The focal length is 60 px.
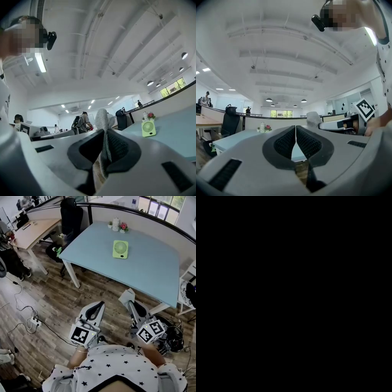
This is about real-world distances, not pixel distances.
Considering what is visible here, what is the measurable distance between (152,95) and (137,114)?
6.157 m

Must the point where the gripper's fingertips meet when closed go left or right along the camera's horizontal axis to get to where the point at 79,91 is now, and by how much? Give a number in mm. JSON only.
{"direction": "left", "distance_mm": 892}

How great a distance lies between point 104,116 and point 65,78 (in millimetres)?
3347

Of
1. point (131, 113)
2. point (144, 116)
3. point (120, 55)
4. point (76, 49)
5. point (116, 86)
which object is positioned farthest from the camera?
point (116, 86)

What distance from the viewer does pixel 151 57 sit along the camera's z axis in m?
2.367

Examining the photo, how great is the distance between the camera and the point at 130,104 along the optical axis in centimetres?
495.8

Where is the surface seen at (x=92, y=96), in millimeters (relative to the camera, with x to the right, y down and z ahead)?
(-279, -86, 2890)

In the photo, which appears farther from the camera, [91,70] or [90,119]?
[90,119]

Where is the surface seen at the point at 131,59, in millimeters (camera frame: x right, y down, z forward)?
(1853, -2290, 2647)

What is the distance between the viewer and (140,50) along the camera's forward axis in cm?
201.6

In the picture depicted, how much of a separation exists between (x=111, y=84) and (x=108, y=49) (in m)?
2.012

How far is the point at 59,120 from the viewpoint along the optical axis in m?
5.526

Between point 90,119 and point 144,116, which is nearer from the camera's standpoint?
point 144,116

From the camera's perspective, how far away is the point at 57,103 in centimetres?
224.7

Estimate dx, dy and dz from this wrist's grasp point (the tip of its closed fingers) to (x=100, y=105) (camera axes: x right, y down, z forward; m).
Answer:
(0.248, 0.702, 5.993)

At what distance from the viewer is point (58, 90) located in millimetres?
2455

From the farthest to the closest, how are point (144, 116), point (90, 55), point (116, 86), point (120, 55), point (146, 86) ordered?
point (146, 86) > point (116, 86) > point (120, 55) > point (90, 55) > point (144, 116)

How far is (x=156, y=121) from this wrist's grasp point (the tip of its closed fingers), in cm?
92.3

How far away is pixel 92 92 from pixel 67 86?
125.1 cm

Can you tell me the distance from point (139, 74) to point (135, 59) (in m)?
1.702

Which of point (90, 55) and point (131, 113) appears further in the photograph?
point (90, 55)

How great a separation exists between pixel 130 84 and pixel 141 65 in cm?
172.4

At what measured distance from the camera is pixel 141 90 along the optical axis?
4602 mm

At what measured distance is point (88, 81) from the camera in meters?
3.108

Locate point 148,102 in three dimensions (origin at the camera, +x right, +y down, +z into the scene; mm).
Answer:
(4869, 454, 4315)

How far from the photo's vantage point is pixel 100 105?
6163mm

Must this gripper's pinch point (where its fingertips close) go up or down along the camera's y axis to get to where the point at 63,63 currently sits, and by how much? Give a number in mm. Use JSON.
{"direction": "up", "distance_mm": 1458}
